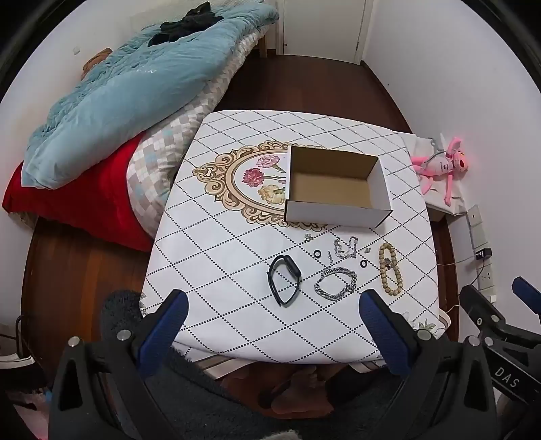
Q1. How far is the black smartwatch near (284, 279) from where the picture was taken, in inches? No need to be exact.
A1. 13 in.

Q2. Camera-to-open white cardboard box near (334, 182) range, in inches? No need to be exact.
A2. 16 in.

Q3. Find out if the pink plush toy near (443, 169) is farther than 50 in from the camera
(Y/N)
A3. N.

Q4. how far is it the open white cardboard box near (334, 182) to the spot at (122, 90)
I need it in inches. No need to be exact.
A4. 22 in.

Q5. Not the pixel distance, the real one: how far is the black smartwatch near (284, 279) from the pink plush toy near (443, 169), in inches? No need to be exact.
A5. 34 in.

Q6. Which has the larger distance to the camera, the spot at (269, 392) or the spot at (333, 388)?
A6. The spot at (269, 392).

